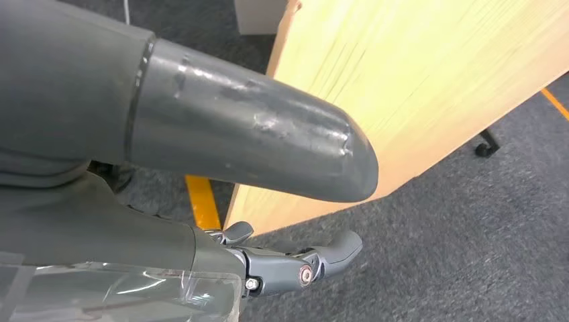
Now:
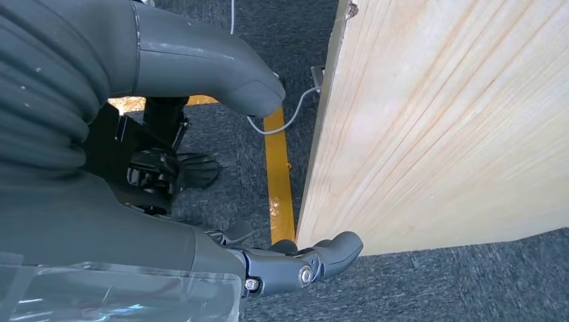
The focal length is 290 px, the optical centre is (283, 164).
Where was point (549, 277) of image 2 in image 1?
[410, 217]
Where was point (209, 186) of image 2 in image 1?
[123, 189]
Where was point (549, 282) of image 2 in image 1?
[410, 220]
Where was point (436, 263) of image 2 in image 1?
[338, 222]
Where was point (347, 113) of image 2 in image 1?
[283, 74]
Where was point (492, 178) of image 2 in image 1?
[367, 131]
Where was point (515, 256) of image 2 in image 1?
[389, 207]
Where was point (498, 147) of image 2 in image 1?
[369, 104]
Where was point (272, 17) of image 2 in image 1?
[166, 21]
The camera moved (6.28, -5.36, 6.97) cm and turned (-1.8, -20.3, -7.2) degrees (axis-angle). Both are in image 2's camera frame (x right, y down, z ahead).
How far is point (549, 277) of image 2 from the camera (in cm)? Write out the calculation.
Same point in image 1: (410, 217)
Lens distortion: small
With the camera's turn undone = (410, 217) rotated by (1.8, 20.3, 7.2) degrees = (550, 247)
Shift in y = 247 - 277 = -30 px
Pixels from centre = 247 - 164 = 83 px
Depth = (focal length * move down - pixels from centre * move ahead) / shift = (290 * (-5.36) - 83 * 6.97) / (-30) = (-1554.4 - 578.51) / (-30) = -2132.91 / (-30) = 71.1 cm
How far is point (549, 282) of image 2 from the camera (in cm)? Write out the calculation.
Same point in image 1: (410, 220)
Lens distortion: small
With the camera's turn undone = (410, 220) rotated by (1.8, 20.3, 7.2) degrees = (550, 251)
Shift in y = 251 - 282 = -31 px
Pixels from centre = 251 - 164 = 87 px
Depth = (focal length * move down - pixels from centre * move ahead) / shift = (290 * (-5.36) - 87 * 6.97) / (-31) = (-1554.4 - 606.39) / (-31) = -2160.79 / (-31) = 69.7 cm
